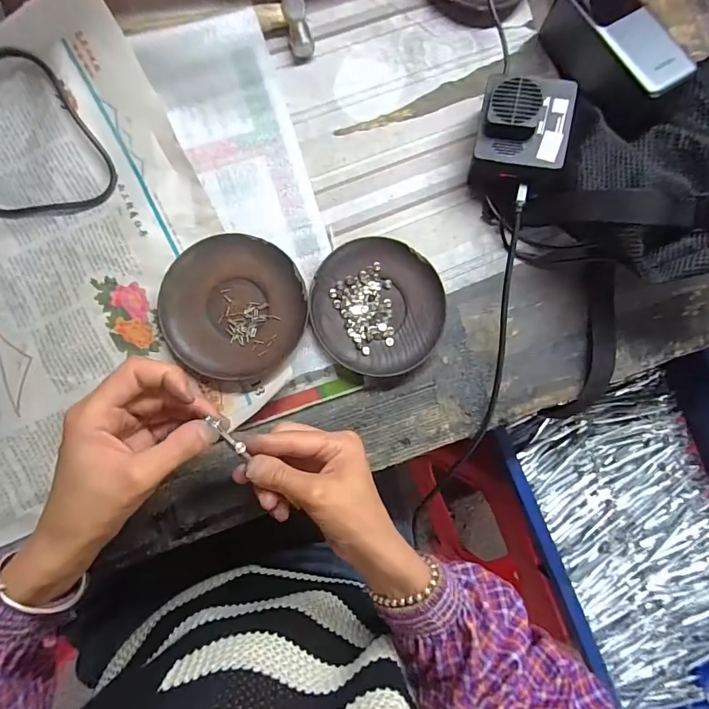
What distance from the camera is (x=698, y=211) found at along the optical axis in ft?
1.250

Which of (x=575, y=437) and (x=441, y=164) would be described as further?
(x=575, y=437)

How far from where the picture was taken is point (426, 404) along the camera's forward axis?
401 millimetres

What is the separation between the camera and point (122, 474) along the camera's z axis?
0.848 feet

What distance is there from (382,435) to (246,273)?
182 millimetres

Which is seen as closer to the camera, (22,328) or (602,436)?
(22,328)

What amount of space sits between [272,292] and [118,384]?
0.148m

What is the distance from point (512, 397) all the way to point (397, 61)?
1.069ft

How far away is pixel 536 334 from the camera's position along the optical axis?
41.5cm

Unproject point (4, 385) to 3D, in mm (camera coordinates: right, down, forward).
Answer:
(-277, 25, 356)

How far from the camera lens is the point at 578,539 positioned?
1.770 ft

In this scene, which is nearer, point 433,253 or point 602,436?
point 433,253

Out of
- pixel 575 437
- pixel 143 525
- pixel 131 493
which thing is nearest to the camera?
pixel 131 493

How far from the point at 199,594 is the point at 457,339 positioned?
351mm

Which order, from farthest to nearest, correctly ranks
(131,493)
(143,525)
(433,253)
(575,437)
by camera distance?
(575,437)
(433,253)
(143,525)
(131,493)

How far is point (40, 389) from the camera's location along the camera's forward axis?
0.361 meters

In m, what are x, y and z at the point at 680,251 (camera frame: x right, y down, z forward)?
(0.271, -0.086, 0.374)

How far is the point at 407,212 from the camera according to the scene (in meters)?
0.410

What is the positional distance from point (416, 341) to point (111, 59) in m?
0.331

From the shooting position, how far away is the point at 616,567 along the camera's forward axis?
541 millimetres

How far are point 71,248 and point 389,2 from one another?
1.175 ft

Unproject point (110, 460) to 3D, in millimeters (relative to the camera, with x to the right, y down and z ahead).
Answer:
(-141, 61, 260)

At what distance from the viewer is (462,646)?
1.031 feet
